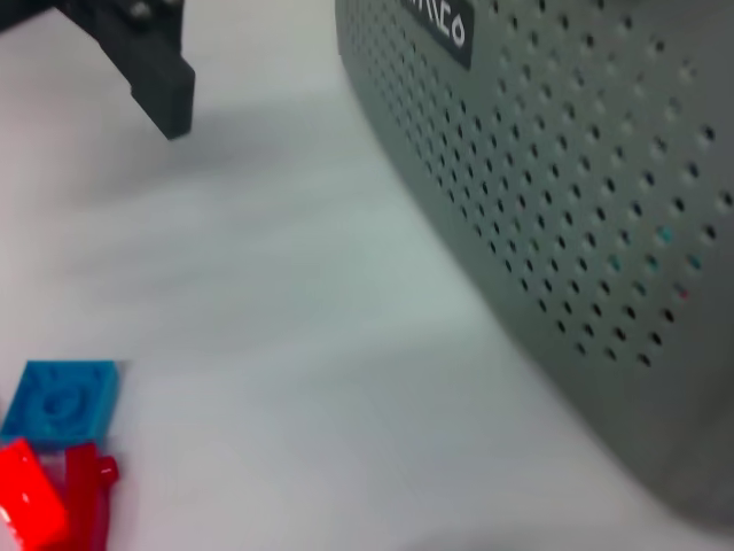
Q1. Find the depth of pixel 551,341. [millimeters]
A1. 233 mm

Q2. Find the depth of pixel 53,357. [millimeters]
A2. 270 mm

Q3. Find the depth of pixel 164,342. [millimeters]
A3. 274 mm

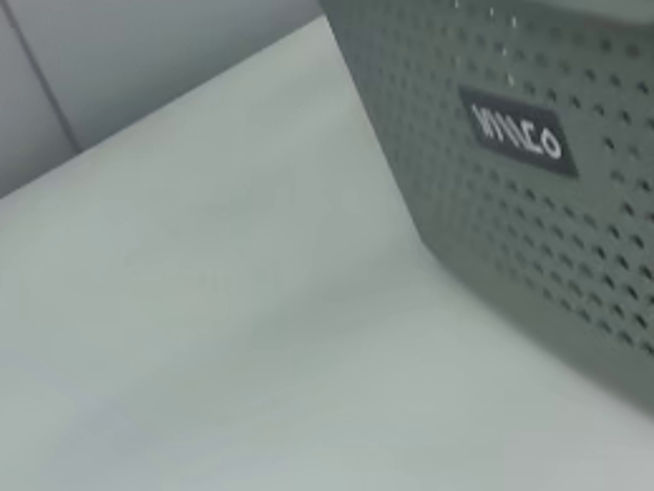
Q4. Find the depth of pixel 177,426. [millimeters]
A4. 573 mm

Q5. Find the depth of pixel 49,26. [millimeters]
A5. 837 mm

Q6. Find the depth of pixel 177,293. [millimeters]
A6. 663 mm

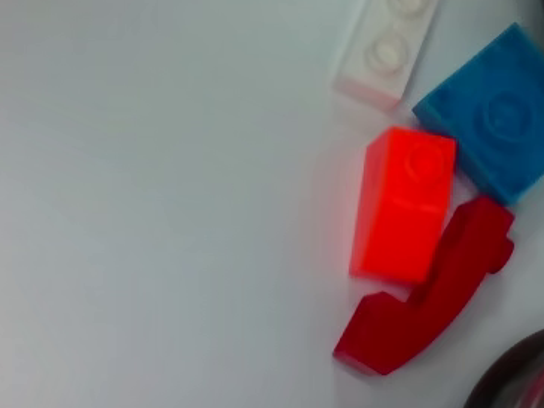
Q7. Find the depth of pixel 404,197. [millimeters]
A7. 195 mm

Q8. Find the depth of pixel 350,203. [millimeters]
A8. 211 mm

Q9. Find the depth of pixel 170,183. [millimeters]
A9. 205 mm

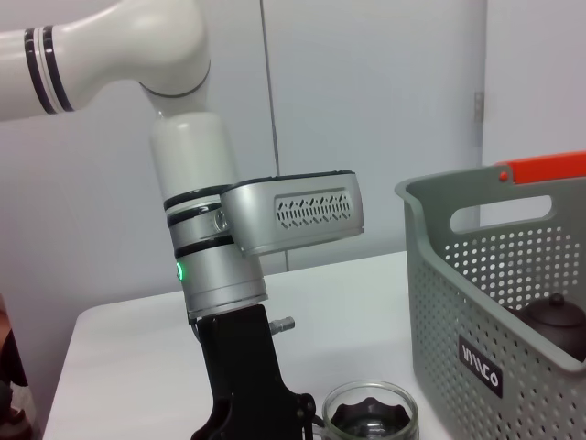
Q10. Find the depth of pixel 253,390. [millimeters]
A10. 353 mm

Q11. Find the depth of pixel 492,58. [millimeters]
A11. 786 mm

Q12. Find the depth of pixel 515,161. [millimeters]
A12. 527 mm

